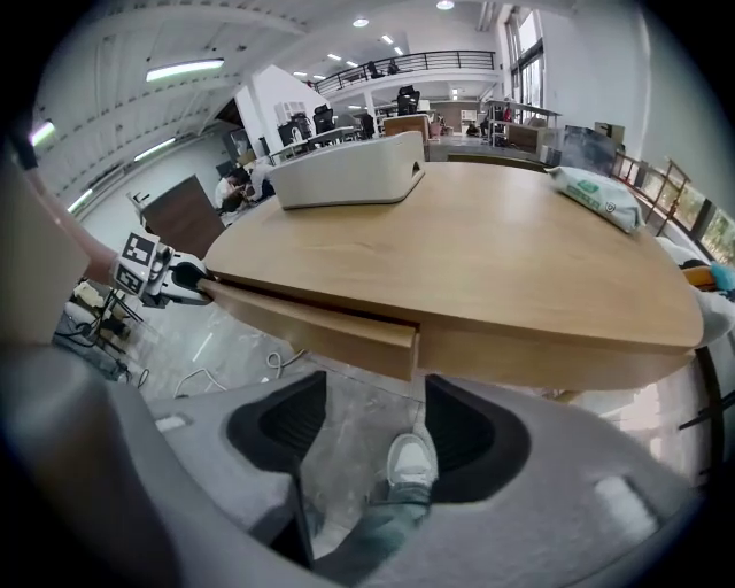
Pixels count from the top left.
* **the white tray-like box near (346,171) depth value:** 21.9 centimeters
* **the surface at (410,405) depth value:** 43.2 centimeters
* **the surface at (411,214) depth value:** 20.3 centimeters
* **the surface at (341,418) depth value:** 43.7 centimeters
* **the surface at (509,296) depth value:** 10.1 centimeters
* **the surface at (236,258) depth value:** 22.3 centimeters
